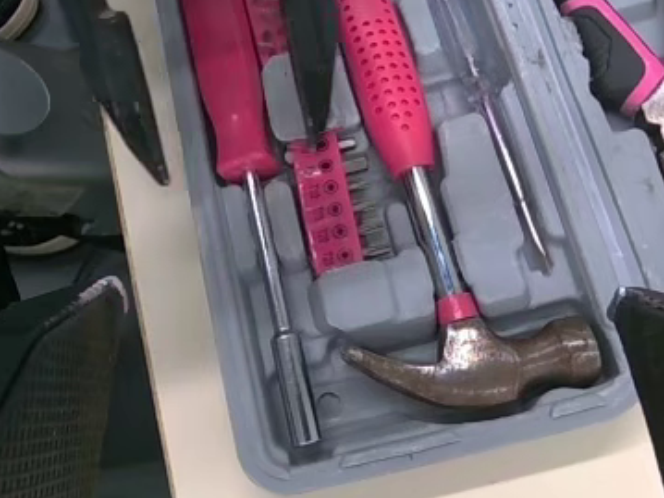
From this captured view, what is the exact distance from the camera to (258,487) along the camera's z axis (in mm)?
221

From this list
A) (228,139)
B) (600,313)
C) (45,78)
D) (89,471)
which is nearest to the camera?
(89,471)

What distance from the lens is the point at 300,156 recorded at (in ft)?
0.766

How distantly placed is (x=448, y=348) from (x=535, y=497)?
52 mm

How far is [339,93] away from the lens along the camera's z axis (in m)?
0.239

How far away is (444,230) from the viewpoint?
22.4 cm

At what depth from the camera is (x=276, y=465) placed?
7.94 inches

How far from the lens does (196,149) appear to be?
0.236m

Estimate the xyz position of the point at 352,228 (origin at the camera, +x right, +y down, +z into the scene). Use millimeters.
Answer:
(6, -6, 224)

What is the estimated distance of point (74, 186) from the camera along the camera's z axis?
1.241ft

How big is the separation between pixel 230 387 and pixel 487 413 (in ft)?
0.244

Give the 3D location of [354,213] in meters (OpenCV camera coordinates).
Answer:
(0.007, -0.011, 0.227)

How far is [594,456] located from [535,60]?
4.83 inches

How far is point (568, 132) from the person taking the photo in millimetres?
223

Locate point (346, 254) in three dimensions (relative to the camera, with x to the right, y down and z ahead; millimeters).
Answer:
(4, 2, 222)

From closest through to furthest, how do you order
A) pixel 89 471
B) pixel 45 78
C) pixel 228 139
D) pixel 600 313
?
pixel 89 471 < pixel 600 313 < pixel 228 139 < pixel 45 78

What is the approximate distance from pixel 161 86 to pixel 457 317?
14.1 cm

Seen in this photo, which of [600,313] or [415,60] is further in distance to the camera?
[415,60]

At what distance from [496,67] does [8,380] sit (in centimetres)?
20.0

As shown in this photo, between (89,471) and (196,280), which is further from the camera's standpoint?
(196,280)

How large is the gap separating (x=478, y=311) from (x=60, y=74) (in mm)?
274

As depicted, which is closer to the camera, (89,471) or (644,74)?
(89,471)

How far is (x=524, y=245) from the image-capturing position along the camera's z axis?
220mm
